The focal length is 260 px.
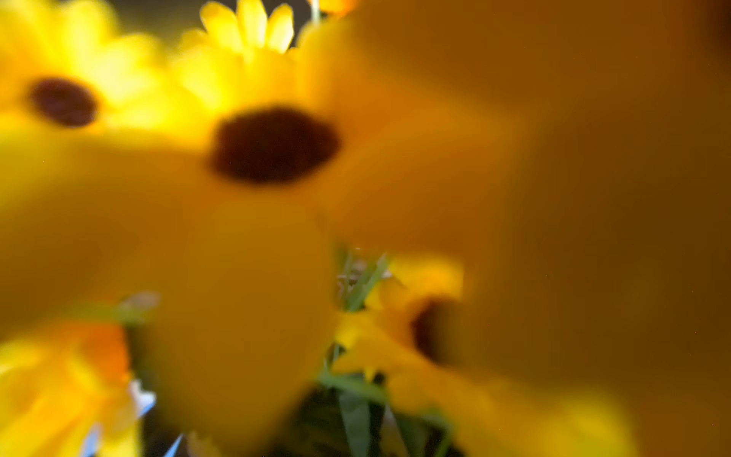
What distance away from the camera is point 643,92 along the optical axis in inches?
1.27

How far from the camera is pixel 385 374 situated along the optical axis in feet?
0.205

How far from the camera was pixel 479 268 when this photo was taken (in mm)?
42

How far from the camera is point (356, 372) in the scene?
0.068 meters

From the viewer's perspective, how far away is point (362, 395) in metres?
0.069
